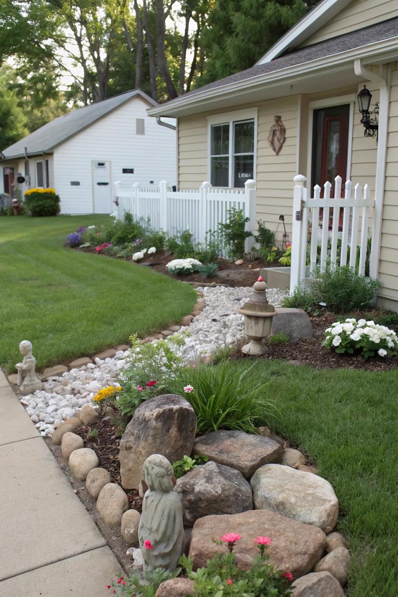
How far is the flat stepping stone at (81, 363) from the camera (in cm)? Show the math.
Opposite edges: (69, 367), (91, 359)
True size ≈ 20.8 cm
Size in the image = √((91 − 69)² + (367 − 359)²) = 23 px
Focal length ≈ 550 px
Depth = focal length × true size ÷ size in the image = 550 × 20.8 ÷ 23 = 497.4 cm
